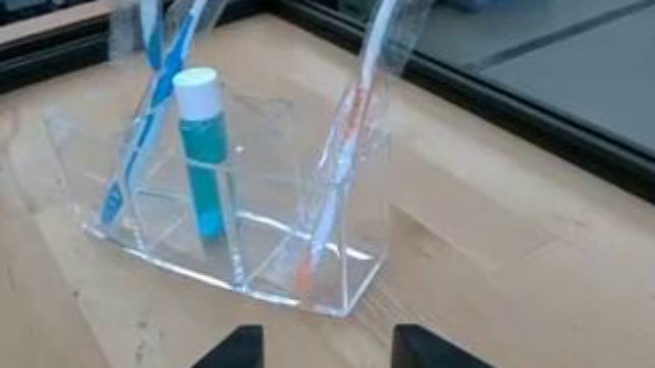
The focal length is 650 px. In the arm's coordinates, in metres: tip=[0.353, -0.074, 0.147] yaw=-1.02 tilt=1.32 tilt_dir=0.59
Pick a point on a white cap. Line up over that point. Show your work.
White cap: at (195, 85)
Where the gripper would land: below the image
Gap right in the image ~ -0.053 m
Gap up in the image ~ 0.230 m
Image right, in the arm's axes = (cos(yaw), sin(yaw)) = (cos(-1.02), sin(-1.02)) = (0.523, -0.852)
Image up, in the arm's axes = (-sin(yaw), cos(yaw)) = (0.852, 0.523)
Move = gap right * image right + gap up * image up = -0.053 * (0.523, -0.852) + 0.230 * (0.852, 0.523) = (0.168, 0.165) m
New position = tip + move = (0.353, -0.074) + (0.168, 0.165) = (0.521, 0.091) m
Length of the move = sqrt(0.168**2 + 0.165**2) = 0.235 m
Lined up to begin with (within 0.02 m)? 0.235 >= 0.02, so no
